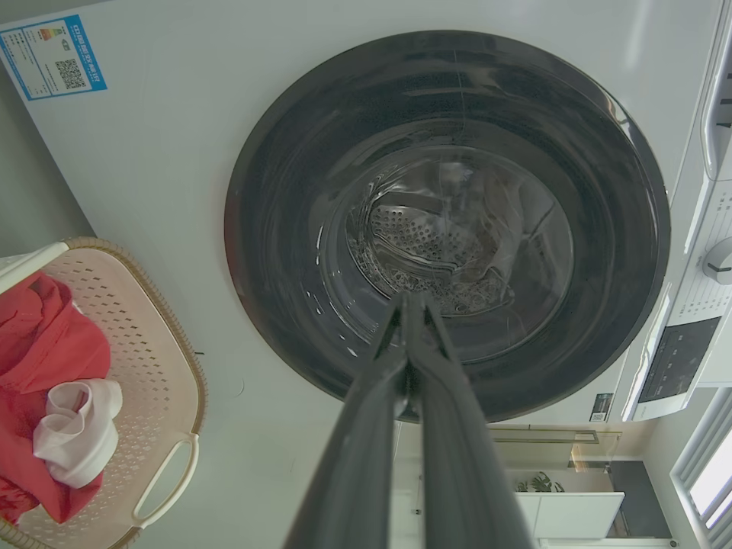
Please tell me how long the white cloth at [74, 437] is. 10.9 cm
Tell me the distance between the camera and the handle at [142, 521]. 39.8 cm
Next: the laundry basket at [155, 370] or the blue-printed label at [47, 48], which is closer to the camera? The blue-printed label
